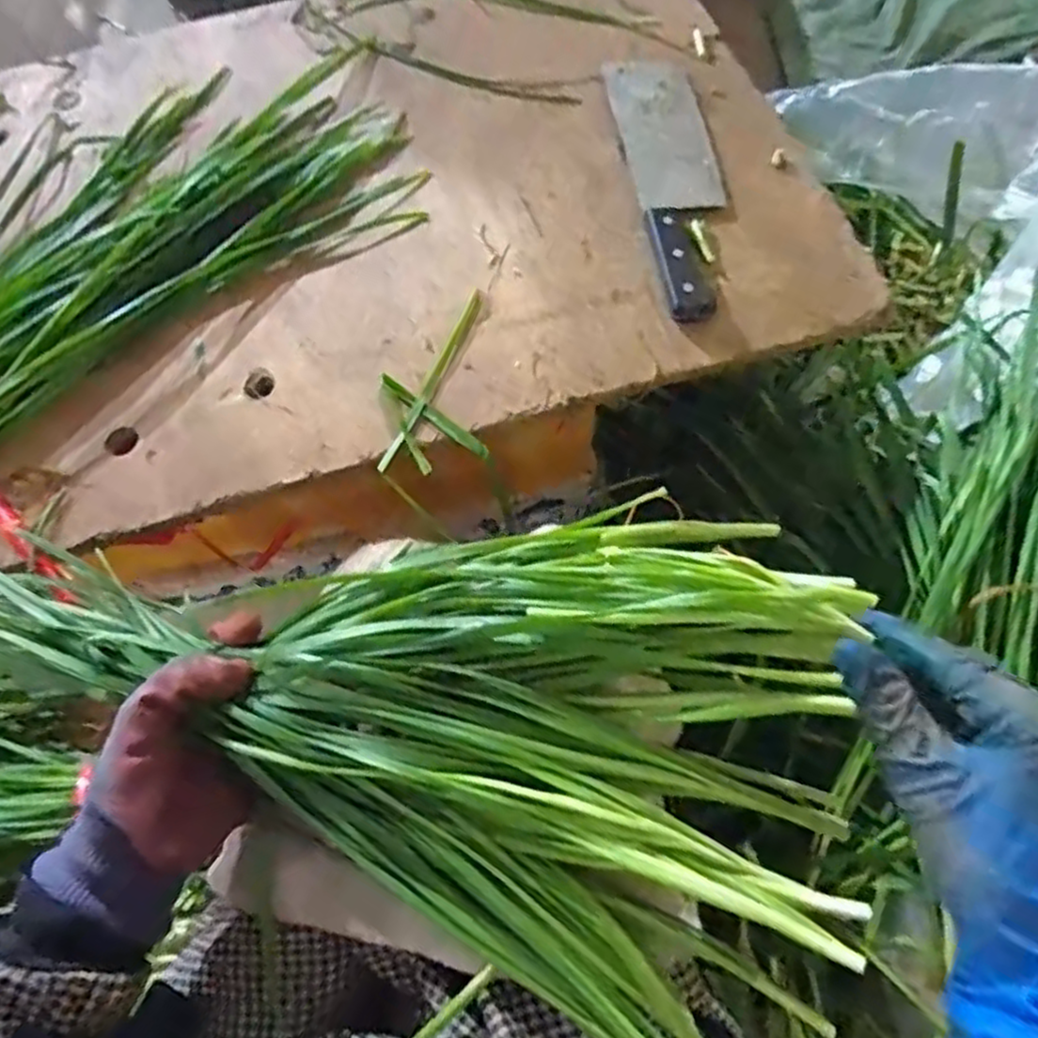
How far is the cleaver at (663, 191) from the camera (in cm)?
55.8
